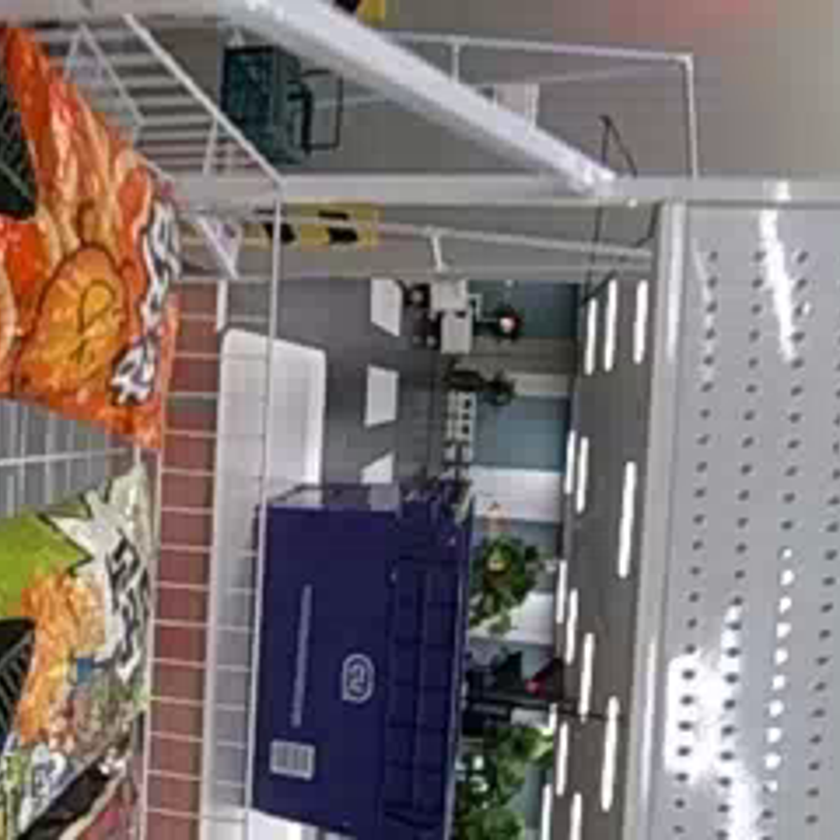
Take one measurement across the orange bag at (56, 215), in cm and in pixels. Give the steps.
Physical size ≈ 13.9 cm
Edges: (25, 397), (79, 90)
Size in pixels = √((79 - 25)² + (397 - 90)²) = 312 px
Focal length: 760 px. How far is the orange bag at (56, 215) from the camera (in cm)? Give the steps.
Distance = focal length · physical size / size in pixels = 760 · 13.9 / 312 = 33.9 cm
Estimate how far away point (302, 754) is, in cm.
118.6
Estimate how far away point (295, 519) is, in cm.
118.5
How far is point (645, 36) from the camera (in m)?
2.016
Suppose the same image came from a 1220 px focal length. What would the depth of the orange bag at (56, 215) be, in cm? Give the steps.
Distance = focal length · physical size / size in pixels = 1220 · 13.9 / 312 = 54.4 cm
